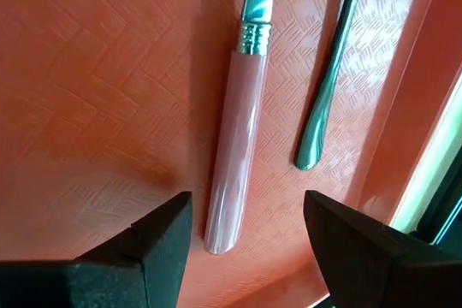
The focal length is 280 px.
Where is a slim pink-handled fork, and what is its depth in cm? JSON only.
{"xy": [249, 58], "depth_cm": 9.1}
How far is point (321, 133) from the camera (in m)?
0.135
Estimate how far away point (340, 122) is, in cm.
14.9
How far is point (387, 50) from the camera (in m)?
0.138
